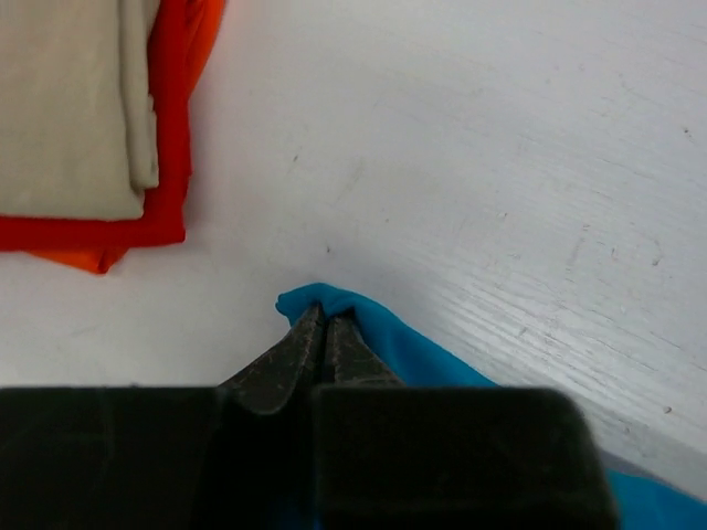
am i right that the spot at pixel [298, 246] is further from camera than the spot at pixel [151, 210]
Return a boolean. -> true
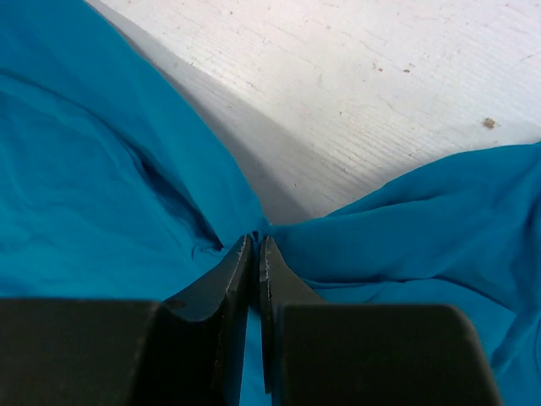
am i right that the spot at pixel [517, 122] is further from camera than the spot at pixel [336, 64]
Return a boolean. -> false
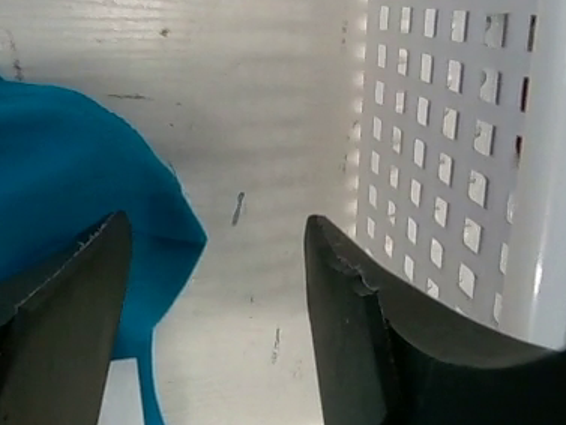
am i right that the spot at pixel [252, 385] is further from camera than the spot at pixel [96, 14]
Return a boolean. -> true
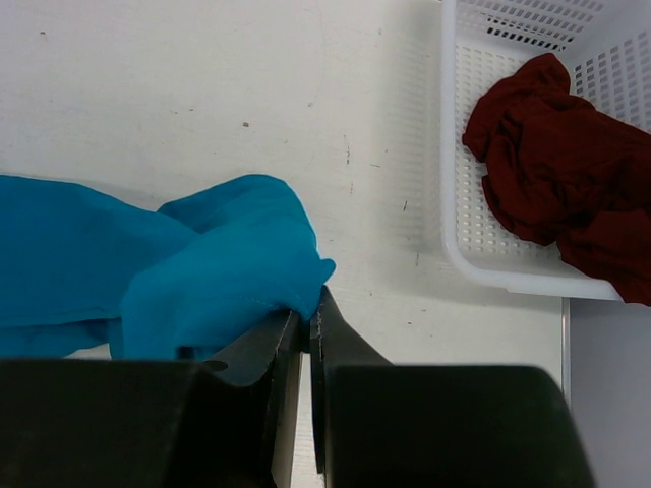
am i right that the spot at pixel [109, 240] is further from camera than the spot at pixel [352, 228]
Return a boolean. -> false
